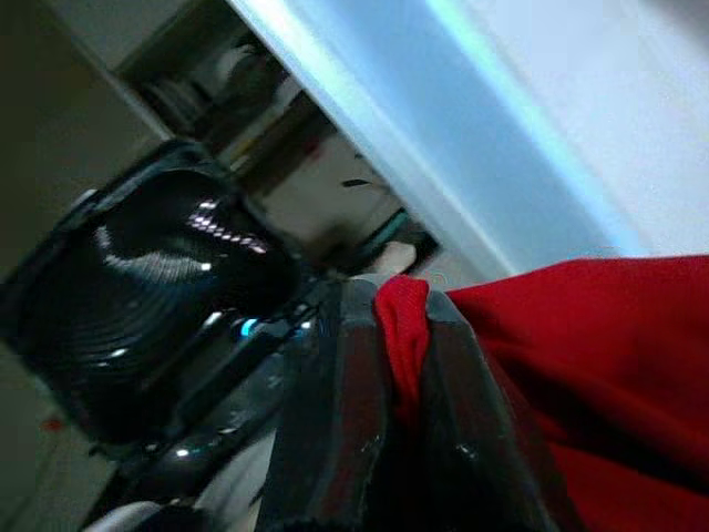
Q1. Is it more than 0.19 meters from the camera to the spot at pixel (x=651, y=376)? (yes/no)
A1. no

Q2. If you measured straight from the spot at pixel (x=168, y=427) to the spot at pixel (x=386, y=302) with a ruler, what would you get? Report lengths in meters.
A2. 0.883 meters

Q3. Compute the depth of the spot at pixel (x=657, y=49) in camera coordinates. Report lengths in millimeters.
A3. 208 millimeters

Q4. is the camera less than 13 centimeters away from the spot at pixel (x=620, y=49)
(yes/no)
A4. no

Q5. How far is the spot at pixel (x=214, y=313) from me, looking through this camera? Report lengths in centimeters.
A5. 79.1 centimeters

